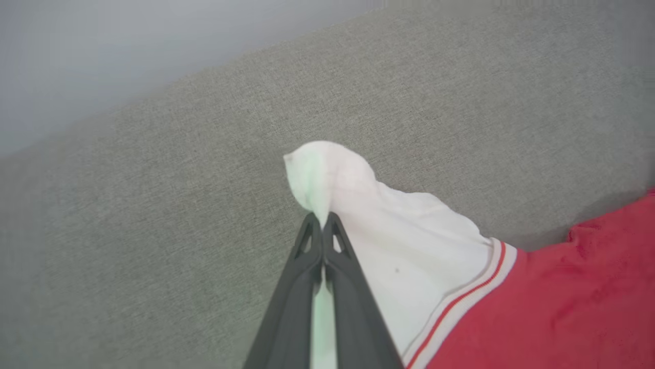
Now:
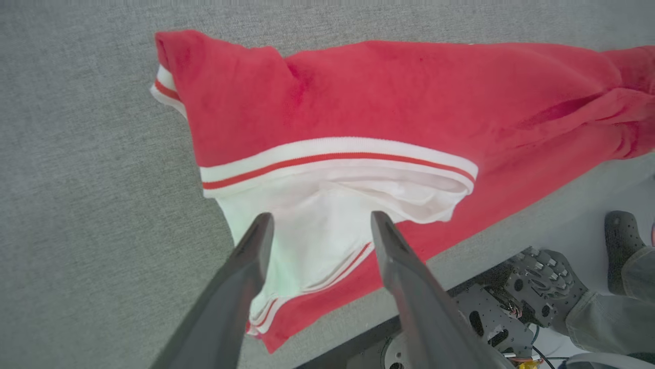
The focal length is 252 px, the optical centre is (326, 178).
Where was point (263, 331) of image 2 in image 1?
out of view
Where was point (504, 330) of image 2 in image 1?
out of view
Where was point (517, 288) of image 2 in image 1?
out of view
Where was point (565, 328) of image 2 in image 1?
out of view
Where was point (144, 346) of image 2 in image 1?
out of view
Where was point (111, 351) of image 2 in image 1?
out of view
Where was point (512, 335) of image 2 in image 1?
out of view
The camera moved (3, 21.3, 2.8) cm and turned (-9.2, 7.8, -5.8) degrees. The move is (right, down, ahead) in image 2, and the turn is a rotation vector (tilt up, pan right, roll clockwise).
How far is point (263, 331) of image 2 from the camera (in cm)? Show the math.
Same point in image 1: out of view, so can't triangulate
Depth ≈ 15.8 cm
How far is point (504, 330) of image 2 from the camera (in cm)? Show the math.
Same point in image 1: out of view, so can't triangulate
Depth ≈ 49.6 cm
